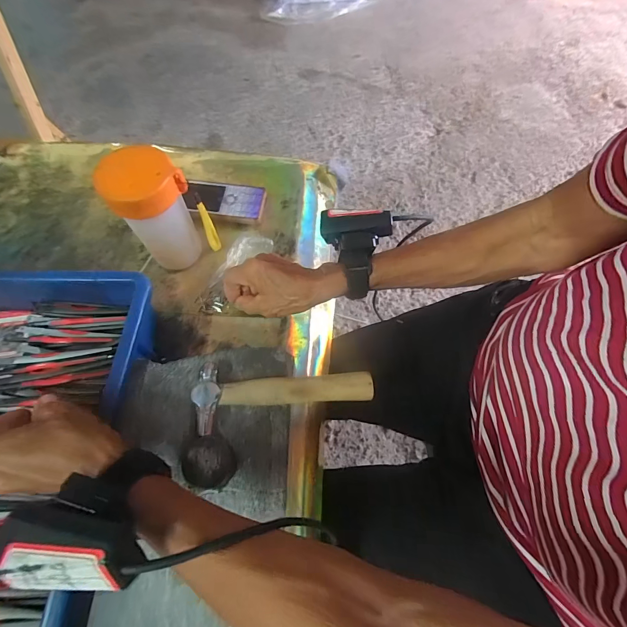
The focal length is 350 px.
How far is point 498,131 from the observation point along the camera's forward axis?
4.290 feet

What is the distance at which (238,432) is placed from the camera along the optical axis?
30.1cm

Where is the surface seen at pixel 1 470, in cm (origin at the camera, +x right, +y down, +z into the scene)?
(-19.5, 9.9, 22.1)

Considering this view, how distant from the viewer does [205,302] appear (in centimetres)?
41.2

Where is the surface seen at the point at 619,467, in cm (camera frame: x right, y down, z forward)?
(15.5, 7.8, 17.9)

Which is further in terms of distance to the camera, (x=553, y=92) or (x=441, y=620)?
(x=553, y=92)

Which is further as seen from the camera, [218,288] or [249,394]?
[218,288]

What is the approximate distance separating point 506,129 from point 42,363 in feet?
5.118

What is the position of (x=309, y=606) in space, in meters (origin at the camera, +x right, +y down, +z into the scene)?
(-0.002, 0.134, 0.161)

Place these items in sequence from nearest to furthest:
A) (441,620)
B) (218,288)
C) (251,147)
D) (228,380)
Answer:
(441,620), (228,380), (218,288), (251,147)

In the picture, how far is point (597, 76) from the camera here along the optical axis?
142.3 cm

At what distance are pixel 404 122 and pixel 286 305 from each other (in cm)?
127.4

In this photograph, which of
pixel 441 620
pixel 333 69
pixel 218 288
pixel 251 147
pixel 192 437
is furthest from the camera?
pixel 333 69

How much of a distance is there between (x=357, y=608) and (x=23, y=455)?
0.216 m

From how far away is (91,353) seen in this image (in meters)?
0.339

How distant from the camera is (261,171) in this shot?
0.491 metres

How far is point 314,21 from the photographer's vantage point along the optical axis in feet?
5.313

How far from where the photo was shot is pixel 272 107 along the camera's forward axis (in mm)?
1379

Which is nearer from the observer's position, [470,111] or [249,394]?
[249,394]

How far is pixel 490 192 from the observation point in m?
1.183

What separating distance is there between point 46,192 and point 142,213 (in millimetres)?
264

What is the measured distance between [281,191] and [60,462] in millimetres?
385

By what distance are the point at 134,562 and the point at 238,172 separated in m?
0.458
